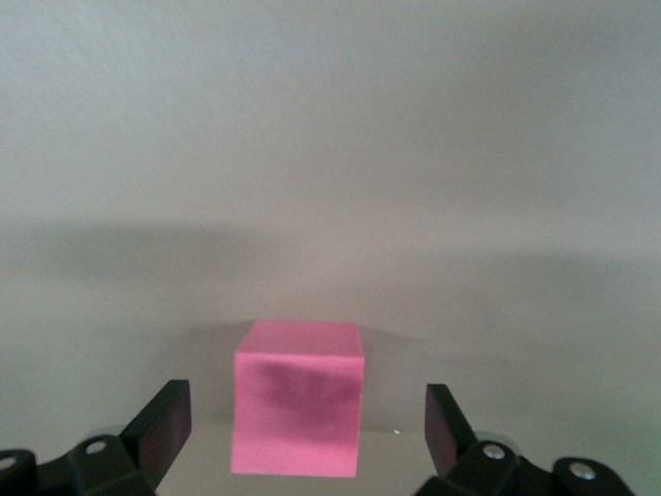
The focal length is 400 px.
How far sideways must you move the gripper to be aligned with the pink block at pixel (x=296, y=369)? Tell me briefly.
0.6cm to the left, more or less.
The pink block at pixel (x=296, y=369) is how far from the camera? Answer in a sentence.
The depth is 17.9cm.
